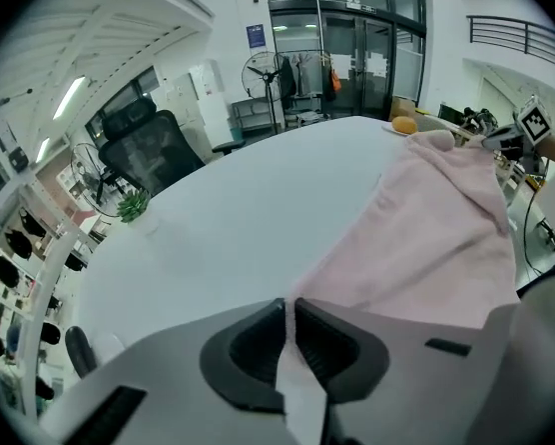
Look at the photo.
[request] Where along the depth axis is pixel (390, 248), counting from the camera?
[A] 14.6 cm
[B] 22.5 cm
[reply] A
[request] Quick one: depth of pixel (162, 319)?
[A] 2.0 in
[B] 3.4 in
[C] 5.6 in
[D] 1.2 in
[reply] C
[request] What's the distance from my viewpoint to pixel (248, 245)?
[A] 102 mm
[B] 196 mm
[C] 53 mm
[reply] B
